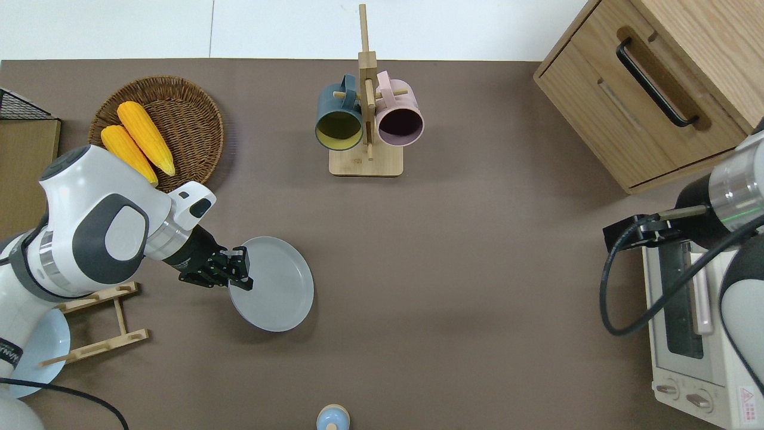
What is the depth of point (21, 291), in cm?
48.3
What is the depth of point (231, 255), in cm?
67.9
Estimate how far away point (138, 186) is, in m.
0.545
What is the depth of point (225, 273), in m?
0.698
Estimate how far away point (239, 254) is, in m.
0.680
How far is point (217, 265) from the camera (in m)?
0.684
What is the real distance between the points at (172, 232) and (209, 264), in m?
0.108
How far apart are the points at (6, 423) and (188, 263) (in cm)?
30.3
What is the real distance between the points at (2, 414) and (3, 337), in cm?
14.6
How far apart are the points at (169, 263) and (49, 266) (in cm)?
17.4
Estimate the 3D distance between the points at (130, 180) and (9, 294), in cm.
18.2
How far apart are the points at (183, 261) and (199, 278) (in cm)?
10.4
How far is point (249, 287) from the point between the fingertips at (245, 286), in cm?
2.1
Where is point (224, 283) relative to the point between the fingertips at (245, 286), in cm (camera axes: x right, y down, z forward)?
-2.5, -1.1, -3.6
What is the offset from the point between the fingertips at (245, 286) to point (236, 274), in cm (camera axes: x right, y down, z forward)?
0.2, -2.9, -5.1
